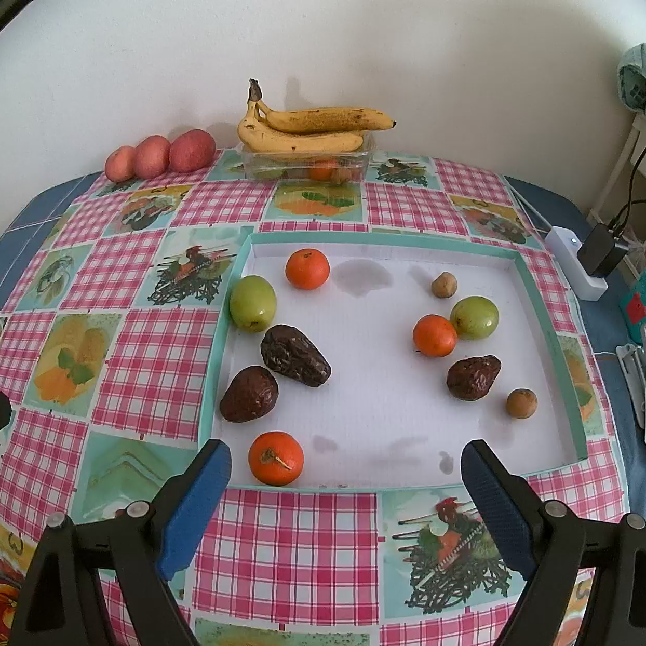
The estimated width of the green fruit located at (x=254, y=296) is 0.04 m.
